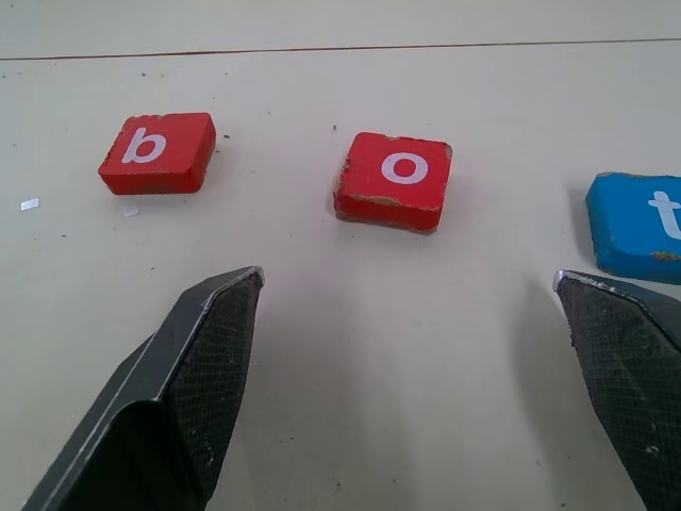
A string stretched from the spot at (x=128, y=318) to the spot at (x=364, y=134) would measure 3.5 inches.
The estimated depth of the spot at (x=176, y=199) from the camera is 5.5 inches.
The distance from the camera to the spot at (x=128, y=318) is 4.5 inches.
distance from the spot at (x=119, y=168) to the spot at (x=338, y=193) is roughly 2.8 inches
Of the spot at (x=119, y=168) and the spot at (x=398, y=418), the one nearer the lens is the spot at (x=398, y=418).
